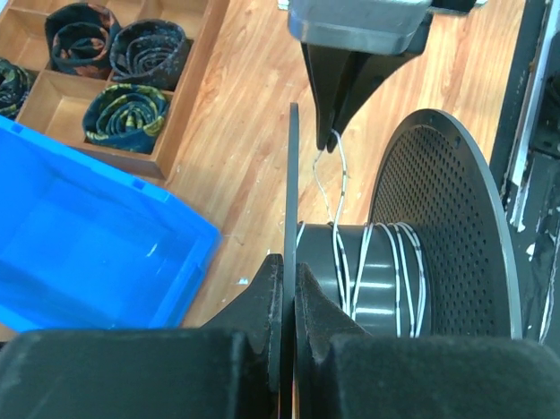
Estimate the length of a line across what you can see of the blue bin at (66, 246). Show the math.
Physical size ≈ 15.2 cm
Edge pixels: (14, 329), (93, 159)
Apparent size = sqrt((93 - 14)^2 + (329 - 159)^2) = 187 px
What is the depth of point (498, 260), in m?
0.116
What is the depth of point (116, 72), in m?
0.449
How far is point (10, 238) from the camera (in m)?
0.432
